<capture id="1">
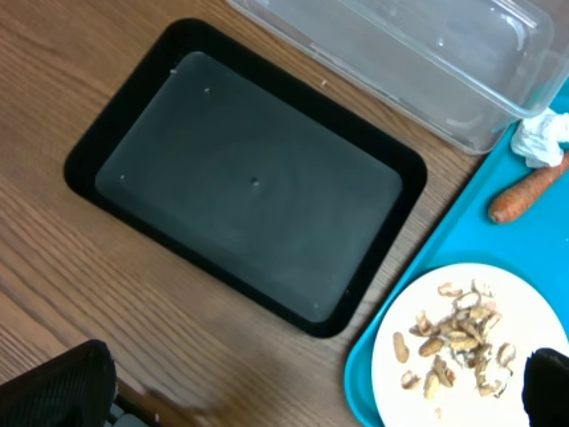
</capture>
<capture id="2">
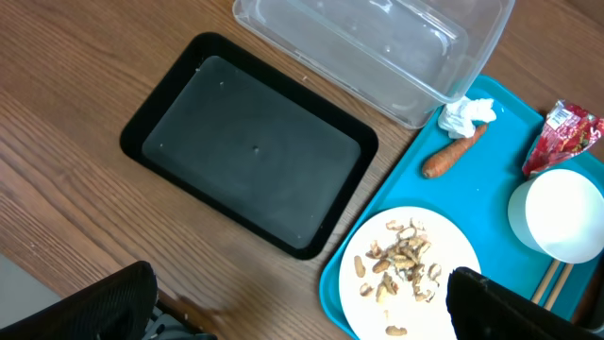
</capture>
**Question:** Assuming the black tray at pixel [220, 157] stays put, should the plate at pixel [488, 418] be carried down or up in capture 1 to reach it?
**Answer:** up

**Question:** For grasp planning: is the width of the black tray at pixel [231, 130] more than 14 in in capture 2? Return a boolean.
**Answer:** false

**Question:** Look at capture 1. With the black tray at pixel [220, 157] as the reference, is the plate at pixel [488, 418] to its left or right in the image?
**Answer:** right

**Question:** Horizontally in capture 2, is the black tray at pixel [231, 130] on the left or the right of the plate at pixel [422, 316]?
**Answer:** left

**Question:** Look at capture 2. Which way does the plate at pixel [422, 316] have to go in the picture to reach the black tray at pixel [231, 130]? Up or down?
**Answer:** up

